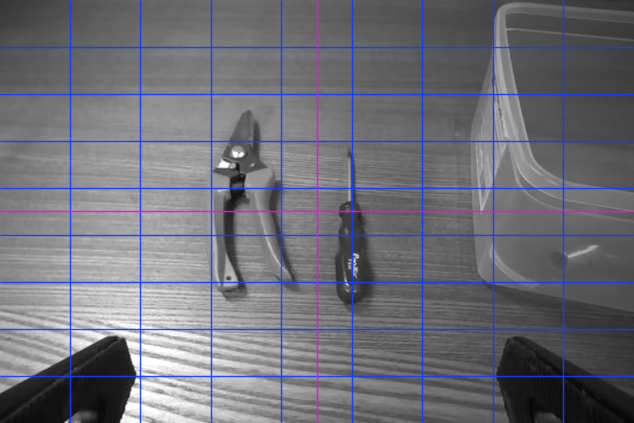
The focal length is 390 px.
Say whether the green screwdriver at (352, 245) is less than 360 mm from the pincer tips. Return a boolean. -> True
